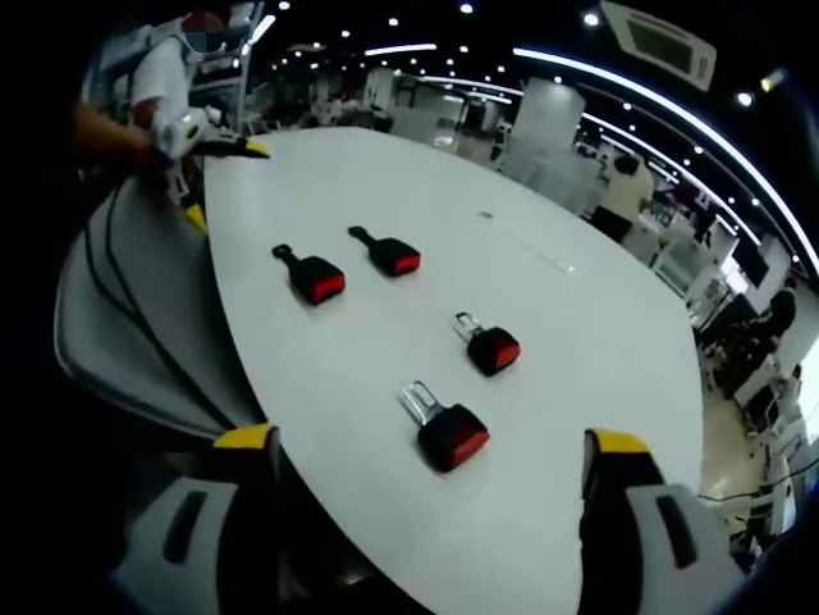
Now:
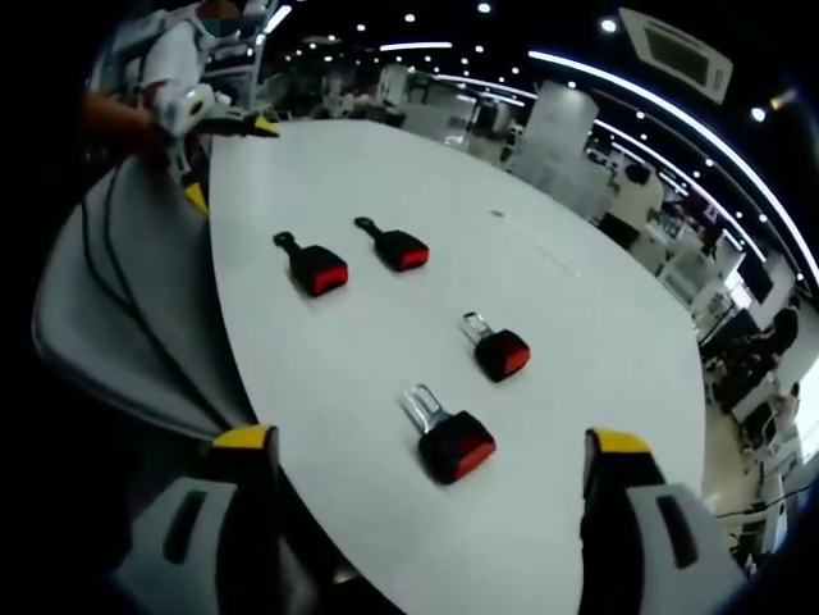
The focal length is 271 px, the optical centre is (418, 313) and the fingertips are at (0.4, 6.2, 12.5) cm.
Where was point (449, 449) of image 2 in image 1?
[447, 440]
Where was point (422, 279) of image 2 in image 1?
[416, 284]
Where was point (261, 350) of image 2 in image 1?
[266, 356]
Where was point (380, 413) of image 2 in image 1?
[380, 410]
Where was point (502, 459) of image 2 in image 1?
[496, 448]
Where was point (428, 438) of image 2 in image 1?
[426, 430]
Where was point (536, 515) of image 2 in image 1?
[533, 501]
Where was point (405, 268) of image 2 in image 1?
[398, 273]
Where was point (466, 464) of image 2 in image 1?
[462, 452]
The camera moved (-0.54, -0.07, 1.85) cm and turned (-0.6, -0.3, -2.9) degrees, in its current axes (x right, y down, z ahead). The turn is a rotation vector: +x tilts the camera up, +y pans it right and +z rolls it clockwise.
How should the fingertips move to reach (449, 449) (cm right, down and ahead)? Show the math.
In image 1: (447, 440)
Lens distortion: too large to triangulate
Depth by eye ≈ 18.5 cm
Right of the camera ≈ 2.3 cm
Down from the camera ≈ 10.2 cm
Offset = (right, down, depth) - fingertips = (2.3, 10.2, 18.5) - (0.4, 6.2, 12.5) = (1.9, 4.0, 6.0) cm
If I closed now, would that point be between the fingertips? no
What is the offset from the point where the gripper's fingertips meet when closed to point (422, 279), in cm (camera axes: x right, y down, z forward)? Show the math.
In image 1: (416, 284)
Lens distortion: small
With the camera's turn undone = (416, 284) rotated by (0.6, 0.3, 2.9) degrees = (419, 281)
Shift in x = 419 - 422 = -3 px, too small to triangulate
Depth by eye ≈ 36.6 cm
Right of the camera = (x - centre x) * depth / focal length = (422 - 418) * 36.6 / 271 = 0.5 cm
Down from the camera = (y - centre y) * depth / focal length = (279 - 313) * 36.6 / 271 = -4.6 cm
Offset = (right, down, depth) - fingertips = (0.5, -4.6, 36.6) - (0.4, 6.2, 12.5) = (0.1, -10.8, 24.1) cm
If I closed now, would that point be between the fingertips? no
